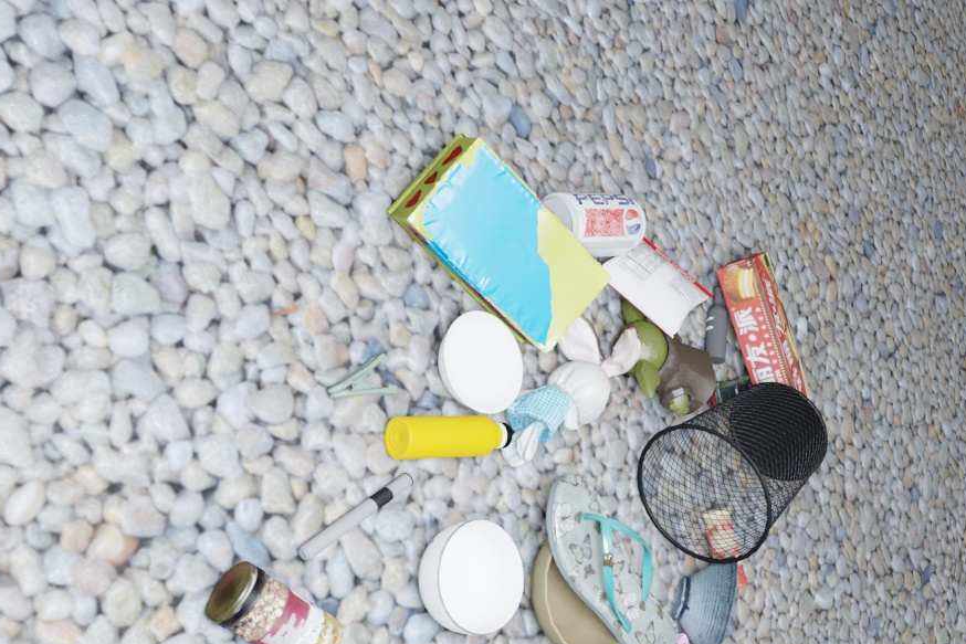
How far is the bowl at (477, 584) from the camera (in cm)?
101.9
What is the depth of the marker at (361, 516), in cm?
96.9
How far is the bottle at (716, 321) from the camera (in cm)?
144.3
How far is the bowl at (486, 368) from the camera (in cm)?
108.8
